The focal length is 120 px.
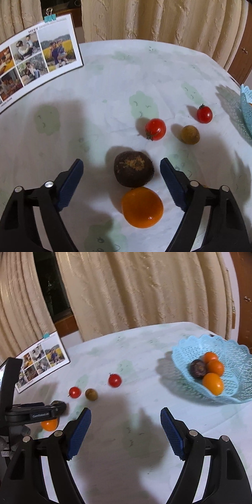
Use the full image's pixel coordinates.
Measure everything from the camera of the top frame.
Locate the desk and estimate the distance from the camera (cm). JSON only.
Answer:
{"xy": [103, 77], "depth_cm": 21.4}

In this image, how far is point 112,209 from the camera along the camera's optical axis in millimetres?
99

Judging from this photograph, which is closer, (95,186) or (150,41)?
(95,186)

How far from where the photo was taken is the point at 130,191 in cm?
9.4

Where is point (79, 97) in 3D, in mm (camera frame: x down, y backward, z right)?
(-47, -181, -77)

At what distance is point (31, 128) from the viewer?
0.469ft

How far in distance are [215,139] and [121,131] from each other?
0.154 m

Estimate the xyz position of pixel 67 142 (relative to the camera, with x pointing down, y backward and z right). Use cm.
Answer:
(2.1, -13.6, -7.4)

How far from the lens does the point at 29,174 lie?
0.105 metres

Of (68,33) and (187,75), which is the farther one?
(187,75)

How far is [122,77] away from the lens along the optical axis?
218 millimetres

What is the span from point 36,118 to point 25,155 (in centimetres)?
6.5

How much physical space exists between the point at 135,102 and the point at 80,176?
0.129 metres

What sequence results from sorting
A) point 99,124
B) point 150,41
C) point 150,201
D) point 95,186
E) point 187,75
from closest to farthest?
point 150,201 → point 95,186 → point 99,124 → point 187,75 → point 150,41

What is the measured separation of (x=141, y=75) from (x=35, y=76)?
0.225 meters

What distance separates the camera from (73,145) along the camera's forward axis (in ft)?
0.444

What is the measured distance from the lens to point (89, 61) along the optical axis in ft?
0.828

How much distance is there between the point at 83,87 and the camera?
0.196m

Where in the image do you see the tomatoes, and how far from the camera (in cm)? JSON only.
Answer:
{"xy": [155, 129], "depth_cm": 13.5}
